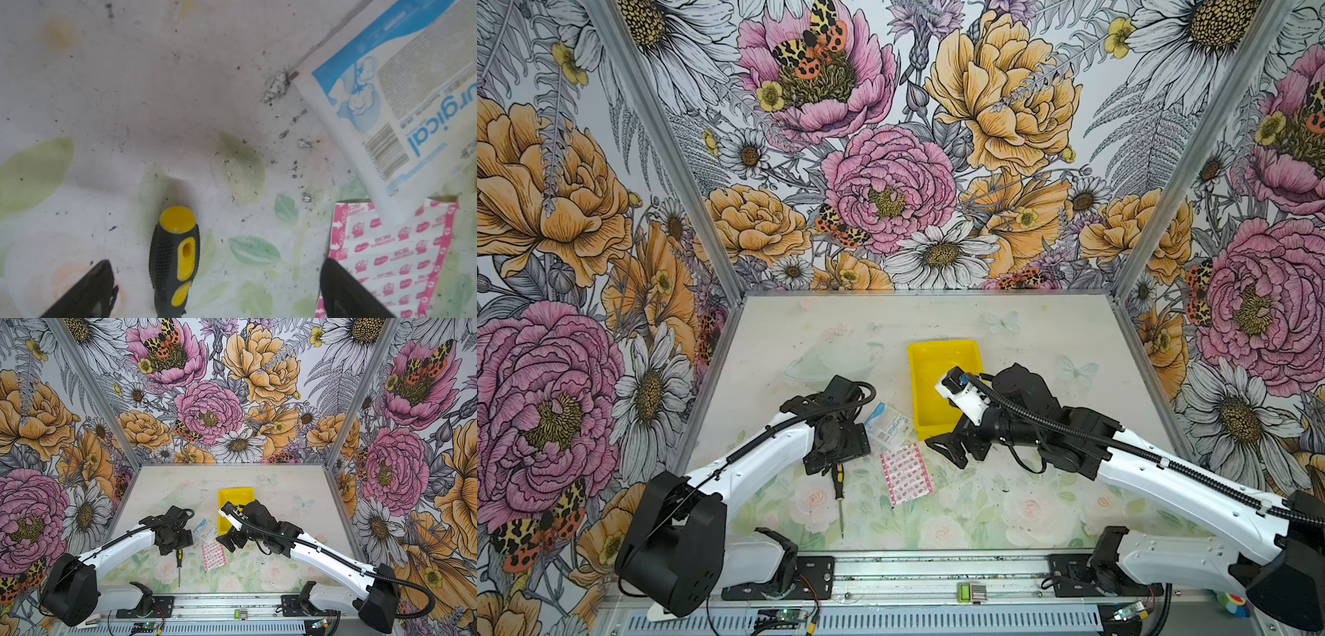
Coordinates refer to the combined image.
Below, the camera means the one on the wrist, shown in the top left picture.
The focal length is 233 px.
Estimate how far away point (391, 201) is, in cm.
13.6
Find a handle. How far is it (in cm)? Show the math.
Location: (175, 265)
Edge pixels: (150, 279), (191, 283)
Apparent size = √((191 − 150)² + (283 − 279)²) = 41 px
Physical size ≈ 2.1 cm
Depth = focal length × physical size ÷ apparent size = 233 × 2.1 ÷ 41 = 11.9 cm
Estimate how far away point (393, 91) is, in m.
0.118
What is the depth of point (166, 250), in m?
0.111
